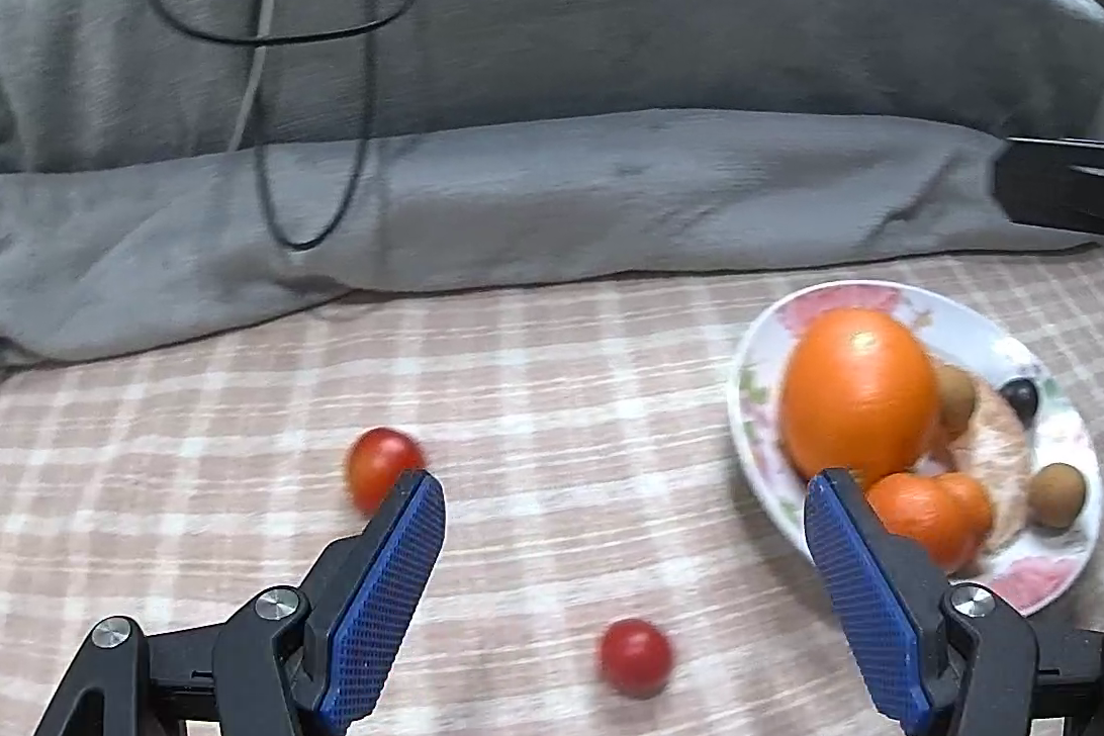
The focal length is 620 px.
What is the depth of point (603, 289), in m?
0.33
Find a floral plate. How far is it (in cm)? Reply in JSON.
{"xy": [1043, 562], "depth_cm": 18.8}
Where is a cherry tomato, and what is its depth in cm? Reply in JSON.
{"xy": [381, 453], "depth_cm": 20.5}
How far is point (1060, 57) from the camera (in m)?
0.36
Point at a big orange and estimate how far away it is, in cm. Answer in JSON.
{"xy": [858, 407], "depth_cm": 20.2}
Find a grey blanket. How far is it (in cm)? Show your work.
Position in the image: (544, 192)
Edges: (497, 127), (513, 284)
Size in the image = √((513 − 497)² + (284 − 127)²) = 158 px
True size ≈ 8.0 cm
Distance = focal length × true size ÷ size in the image = 620 × 8.0 ÷ 158 = 31.4 cm
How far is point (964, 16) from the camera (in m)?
0.33
